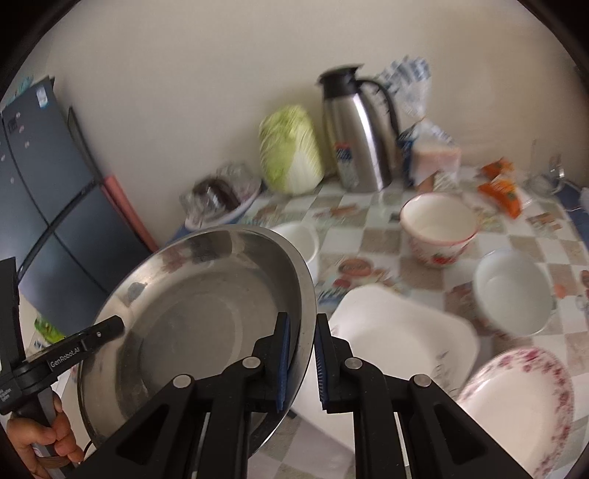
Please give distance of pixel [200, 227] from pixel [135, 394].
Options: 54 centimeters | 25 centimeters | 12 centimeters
54 centimeters
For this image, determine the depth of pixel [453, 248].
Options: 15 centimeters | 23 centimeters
23 centimeters
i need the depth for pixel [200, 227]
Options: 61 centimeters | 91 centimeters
61 centimeters
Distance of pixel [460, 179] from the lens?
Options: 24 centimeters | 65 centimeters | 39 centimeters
39 centimeters
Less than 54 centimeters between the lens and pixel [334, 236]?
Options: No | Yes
Yes
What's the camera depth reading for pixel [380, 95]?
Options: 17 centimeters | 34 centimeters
34 centimeters
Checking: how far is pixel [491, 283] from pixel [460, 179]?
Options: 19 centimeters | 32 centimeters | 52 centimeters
32 centimeters
